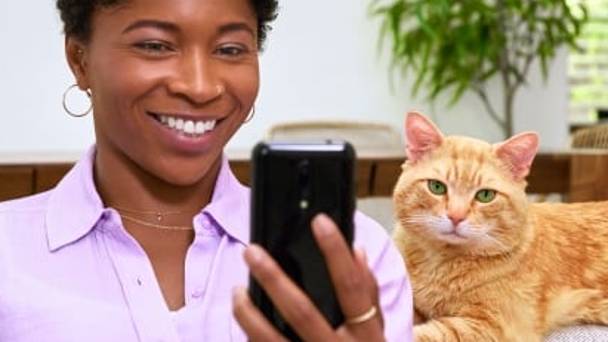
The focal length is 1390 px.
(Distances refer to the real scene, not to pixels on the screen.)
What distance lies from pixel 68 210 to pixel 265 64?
3.64 m

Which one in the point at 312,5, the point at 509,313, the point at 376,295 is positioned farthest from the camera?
the point at 312,5

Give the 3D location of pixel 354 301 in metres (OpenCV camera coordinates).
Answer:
(0.03, 0.08, 0.86)

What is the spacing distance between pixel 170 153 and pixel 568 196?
71.7 inches

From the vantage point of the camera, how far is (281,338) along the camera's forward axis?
859mm

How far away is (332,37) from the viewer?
492 cm

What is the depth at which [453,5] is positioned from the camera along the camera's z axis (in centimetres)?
479

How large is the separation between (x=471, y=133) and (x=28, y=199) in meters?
3.88

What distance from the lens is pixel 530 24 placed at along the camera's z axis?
4.79 m

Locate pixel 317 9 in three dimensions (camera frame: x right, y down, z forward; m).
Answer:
(0.05, -0.57, 4.90)

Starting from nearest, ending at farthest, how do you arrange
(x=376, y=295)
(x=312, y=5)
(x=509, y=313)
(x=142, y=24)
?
(x=376, y=295) < (x=142, y=24) < (x=509, y=313) < (x=312, y=5)

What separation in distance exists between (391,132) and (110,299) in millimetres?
3042

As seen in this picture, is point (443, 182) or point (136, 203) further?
point (443, 182)

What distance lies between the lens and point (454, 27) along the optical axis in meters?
4.79

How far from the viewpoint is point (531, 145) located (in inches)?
59.4

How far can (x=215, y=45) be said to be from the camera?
3.93 ft

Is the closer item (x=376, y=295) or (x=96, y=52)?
(x=376, y=295)

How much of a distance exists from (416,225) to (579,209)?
0.70 feet

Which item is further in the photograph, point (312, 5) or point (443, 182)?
point (312, 5)

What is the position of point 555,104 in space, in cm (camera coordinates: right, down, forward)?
(92, -24, 508)

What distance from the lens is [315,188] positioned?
0.96 metres

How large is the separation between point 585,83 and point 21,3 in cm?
541

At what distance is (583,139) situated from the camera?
3.56 m
